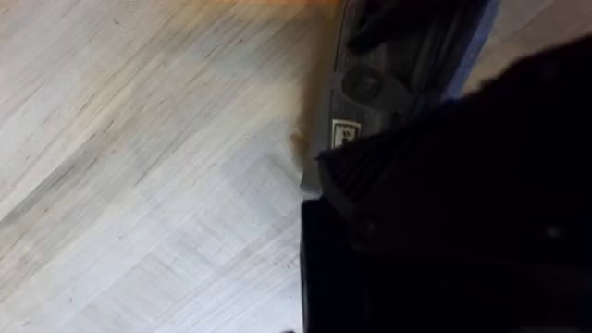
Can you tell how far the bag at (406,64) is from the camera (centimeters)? The depth is 17.0 centimeters.
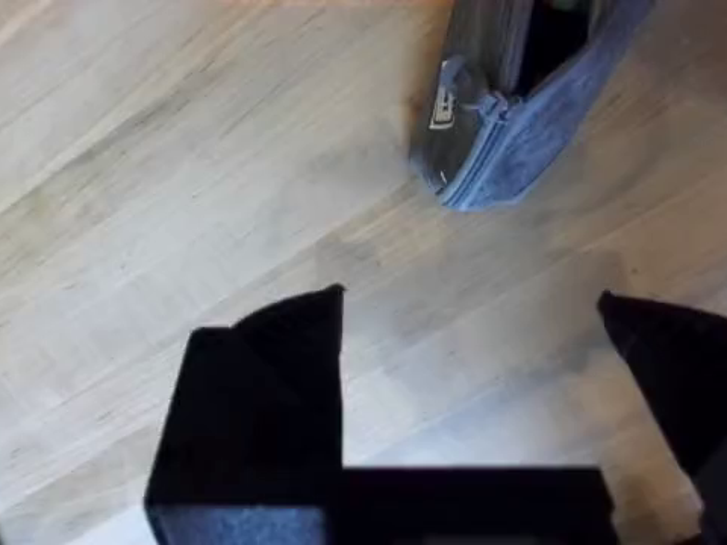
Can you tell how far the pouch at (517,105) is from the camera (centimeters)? The depth is 25.8 centimeters.
